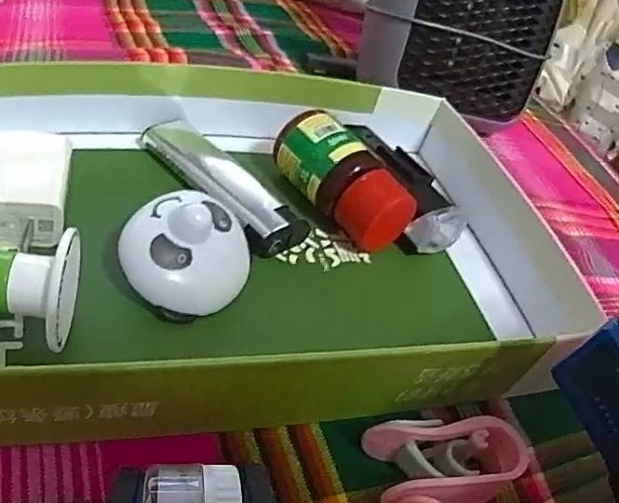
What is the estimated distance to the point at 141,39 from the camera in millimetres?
325

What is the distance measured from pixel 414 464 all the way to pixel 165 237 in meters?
0.097

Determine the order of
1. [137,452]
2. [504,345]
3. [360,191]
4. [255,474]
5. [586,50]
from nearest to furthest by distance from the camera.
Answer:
[255,474] < [137,452] < [504,345] < [360,191] < [586,50]

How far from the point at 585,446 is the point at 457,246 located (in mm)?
101

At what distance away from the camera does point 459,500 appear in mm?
146

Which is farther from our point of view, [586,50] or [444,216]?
[586,50]

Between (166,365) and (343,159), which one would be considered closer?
(166,365)

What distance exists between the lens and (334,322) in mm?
192

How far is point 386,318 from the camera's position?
0.201 m

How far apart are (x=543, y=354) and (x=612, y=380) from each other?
0.143 feet

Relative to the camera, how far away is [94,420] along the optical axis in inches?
4.96

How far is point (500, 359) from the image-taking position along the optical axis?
0.165m

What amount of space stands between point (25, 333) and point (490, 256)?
19.2 centimetres

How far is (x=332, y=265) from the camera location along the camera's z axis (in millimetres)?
212

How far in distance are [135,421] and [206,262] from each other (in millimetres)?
55

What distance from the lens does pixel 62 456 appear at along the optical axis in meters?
0.129

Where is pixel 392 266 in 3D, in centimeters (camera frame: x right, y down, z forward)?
(3.2, 0.5, 22.3)

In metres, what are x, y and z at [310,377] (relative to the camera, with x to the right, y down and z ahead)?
(0.001, 0.031, 0.139)

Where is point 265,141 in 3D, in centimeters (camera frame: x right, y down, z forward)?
(-1.8, -4.9, 25.4)

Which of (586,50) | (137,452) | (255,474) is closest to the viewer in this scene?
(255,474)

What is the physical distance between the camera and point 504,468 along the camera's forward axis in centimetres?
15.6

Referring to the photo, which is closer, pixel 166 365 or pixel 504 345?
pixel 166 365

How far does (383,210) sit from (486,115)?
0.160 metres
